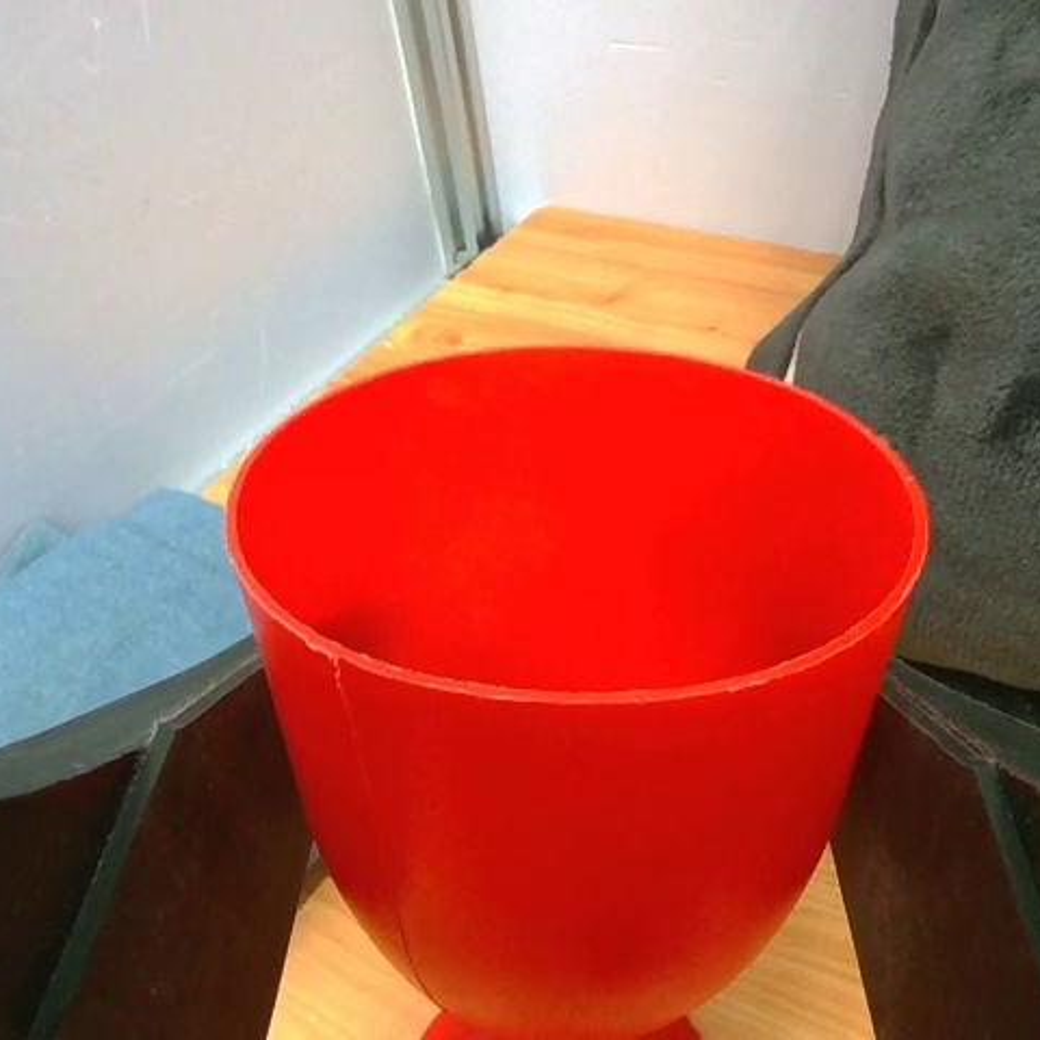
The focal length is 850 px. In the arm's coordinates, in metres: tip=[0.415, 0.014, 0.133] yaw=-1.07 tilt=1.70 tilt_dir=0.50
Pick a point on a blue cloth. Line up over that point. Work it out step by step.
Blue cloth: pixel (92, 616)
Where the gripper would land: (575, 637)
Gap right in the picture ≈ -0.183 m
Gap up in the picture ≈ 0.098 m
Picture right, in the arm's axes = (cos(yaw), sin(yaw)) = (cos(-1.07), sin(-1.07)) = (0.480, -0.877)
Picture up, in the arm's axes = (-sin(yaw), cos(yaw)) = (0.877, 0.480)
Move = gap right × picture right + gap up × picture up = -0.183 × (0.480, -0.877) + 0.098 × (0.877, 0.480) = (-0.002, 0.208) m
New position = tip + move = (0.415, 0.014) + (-0.002, 0.208) = (0.413, 0.222) m
Length of the move = √((-0.002)² + 0.208²) = 0.208 m
Lined up before moving (within 0.02 m)? 0.208 ≥ 0.02, so no
